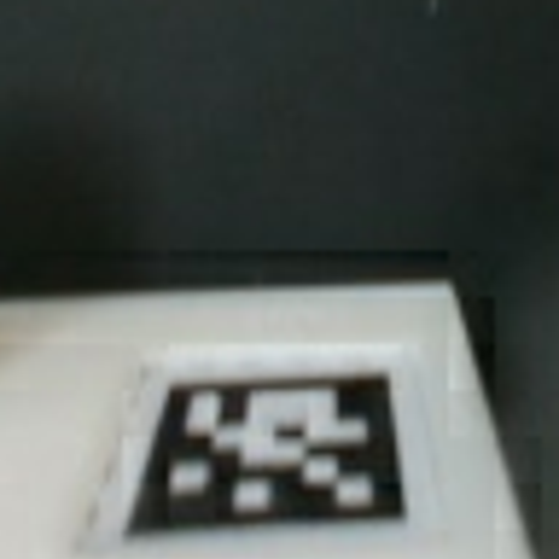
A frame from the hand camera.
Q: What is the direct line distance between point (206, 241) and point (398, 224)? (in cm) A rough figure will do.
A: 2 cm.
Q: distance from point (375, 78) to point (61, 165)? (in cm) A rough figure will do.
A: 4 cm.
Q: Depth estimate for point (288, 55), please. (in cm) A rough figure will do.
A: 10 cm.
Q: Estimate the camera's range to point (61, 165). (in cm) A rough figure will do.
A: 11 cm.
Q: What's the range from the camera to point (125, 177)? (in cm) A rough figure will do.
A: 10 cm.
